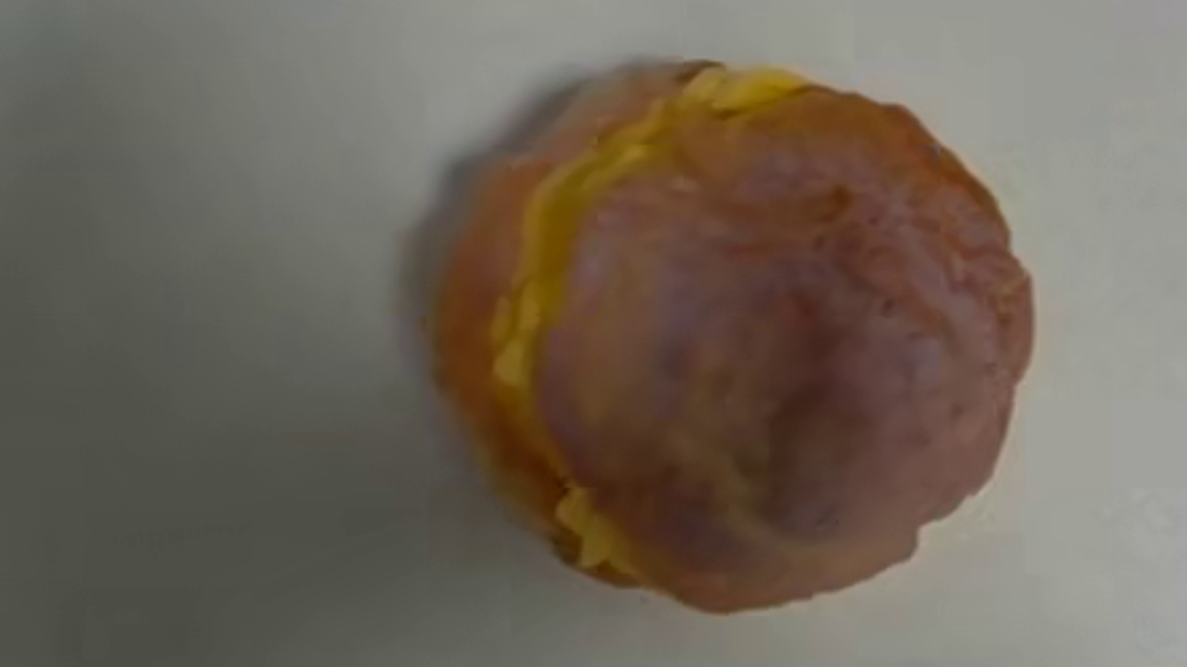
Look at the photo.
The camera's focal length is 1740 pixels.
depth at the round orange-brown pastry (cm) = 20.7
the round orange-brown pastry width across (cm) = 7.5
